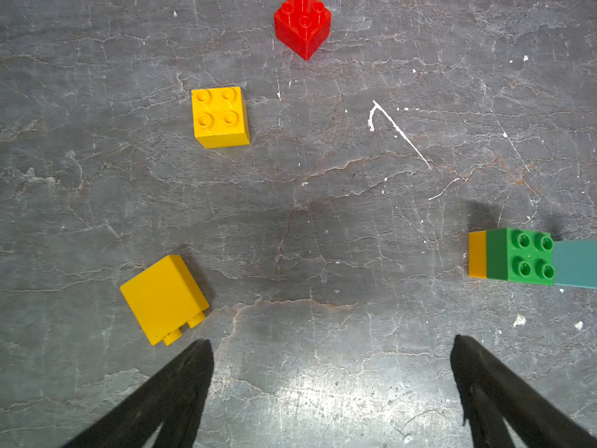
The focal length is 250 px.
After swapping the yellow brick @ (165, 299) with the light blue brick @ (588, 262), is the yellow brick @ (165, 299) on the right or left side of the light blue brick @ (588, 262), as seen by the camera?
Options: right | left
right
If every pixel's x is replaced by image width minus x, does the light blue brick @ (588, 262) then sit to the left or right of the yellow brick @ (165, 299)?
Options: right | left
left
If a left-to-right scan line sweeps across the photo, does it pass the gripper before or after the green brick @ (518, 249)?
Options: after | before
before
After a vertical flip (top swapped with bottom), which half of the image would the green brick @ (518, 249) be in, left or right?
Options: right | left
right
